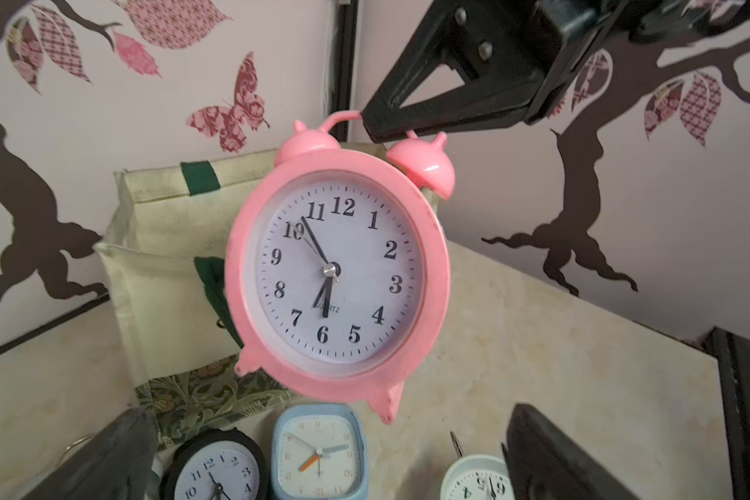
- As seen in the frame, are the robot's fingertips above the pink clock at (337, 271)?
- No.
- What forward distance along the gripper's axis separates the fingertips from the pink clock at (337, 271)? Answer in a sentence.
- It's 2.9 inches.
